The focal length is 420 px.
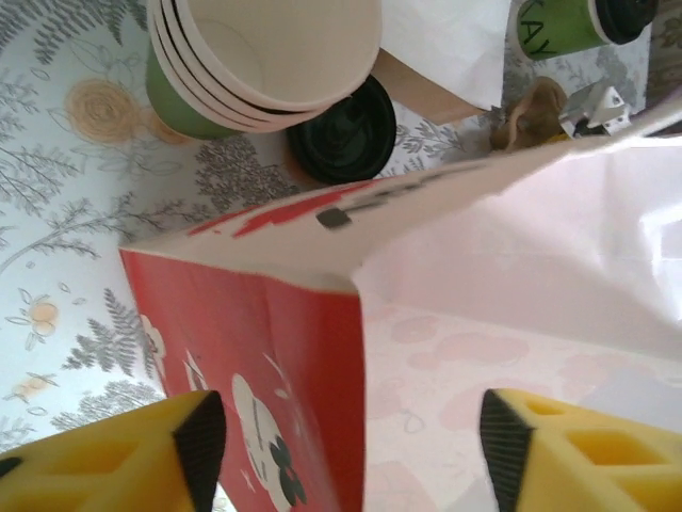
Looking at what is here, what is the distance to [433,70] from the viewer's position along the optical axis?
1.135 feet

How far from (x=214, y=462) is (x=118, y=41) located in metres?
0.277

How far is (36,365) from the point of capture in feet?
0.822

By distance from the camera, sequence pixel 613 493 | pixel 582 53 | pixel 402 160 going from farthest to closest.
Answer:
pixel 582 53, pixel 402 160, pixel 613 493

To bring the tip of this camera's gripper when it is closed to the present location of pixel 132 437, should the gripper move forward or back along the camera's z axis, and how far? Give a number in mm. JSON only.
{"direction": "back", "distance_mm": 23}

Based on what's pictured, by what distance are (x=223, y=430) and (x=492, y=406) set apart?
0.060 meters

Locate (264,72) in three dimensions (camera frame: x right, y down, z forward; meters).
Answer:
(-0.049, -0.113, 0.253)

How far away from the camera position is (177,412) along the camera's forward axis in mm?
80

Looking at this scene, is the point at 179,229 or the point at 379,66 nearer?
the point at 179,229

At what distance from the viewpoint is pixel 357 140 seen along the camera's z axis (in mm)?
341

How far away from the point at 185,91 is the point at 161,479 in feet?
0.551

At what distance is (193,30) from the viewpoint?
0.492 feet

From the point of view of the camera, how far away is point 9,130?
23.7 cm

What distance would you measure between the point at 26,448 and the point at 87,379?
234mm

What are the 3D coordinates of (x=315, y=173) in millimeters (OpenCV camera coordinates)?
(-22, -65, 325)

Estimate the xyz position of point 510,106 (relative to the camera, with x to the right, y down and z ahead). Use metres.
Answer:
(0.192, -0.174, 0.477)

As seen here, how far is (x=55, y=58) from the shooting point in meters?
0.246

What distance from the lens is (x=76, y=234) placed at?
0.844 ft

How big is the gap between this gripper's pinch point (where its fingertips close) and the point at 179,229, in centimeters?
23.5

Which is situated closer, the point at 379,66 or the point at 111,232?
the point at 111,232

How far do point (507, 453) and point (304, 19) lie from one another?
216 millimetres

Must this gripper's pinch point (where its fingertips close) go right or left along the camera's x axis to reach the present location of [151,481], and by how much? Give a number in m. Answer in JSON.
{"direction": "left", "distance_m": 0.031}

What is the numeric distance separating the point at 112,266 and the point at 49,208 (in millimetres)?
49

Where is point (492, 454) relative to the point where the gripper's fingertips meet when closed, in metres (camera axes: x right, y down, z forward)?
(0.030, 0.008, -0.005)

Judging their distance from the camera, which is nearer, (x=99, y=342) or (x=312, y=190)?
(x=99, y=342)

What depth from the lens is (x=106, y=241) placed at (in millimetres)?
267

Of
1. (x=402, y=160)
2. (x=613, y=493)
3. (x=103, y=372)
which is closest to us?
(x=613, y=493)
